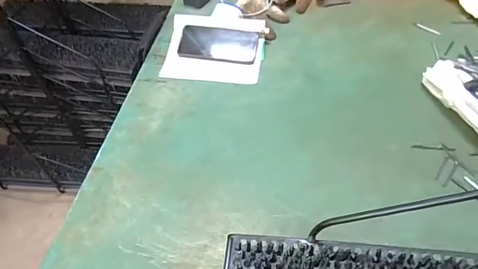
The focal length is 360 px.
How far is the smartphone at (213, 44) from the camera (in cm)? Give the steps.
Edges: (180, 39), (257, 49)
Physical size parallel to the image plane: about 16.3 cm
Apparent size = sqrt((257 - 180)^2 + (49 - 39)^2) = 78 px
Distance from the camera = focal length * physical size / apparent size = 360 * 16.3 / 78 = 75.2 cm
